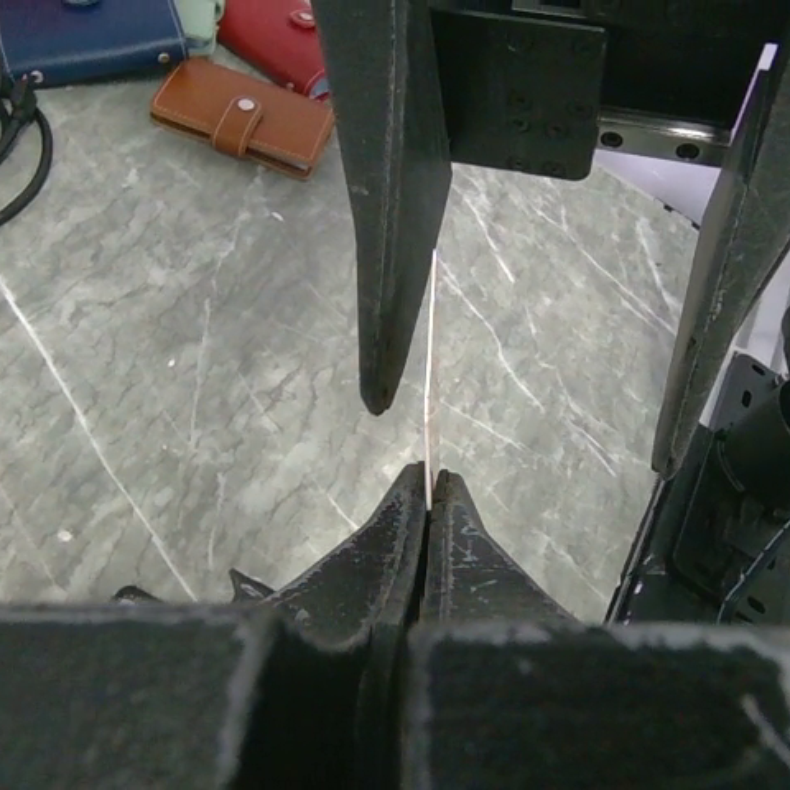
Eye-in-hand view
Q: After turning the printed photo 360 degrees, which side of the brown wallet at pixel (262, 124) is the dark blue wallet at pixel (69, 41) on, left or right?
A: left
Q: If the dark blue wallet at pixel (69, 41) were shoved sideways into the brown wallet at pixel (262, 124), which side of the dark blue wallet at pixel (69, 41) would take the hit, right or left, as the camera sees it?
A: right
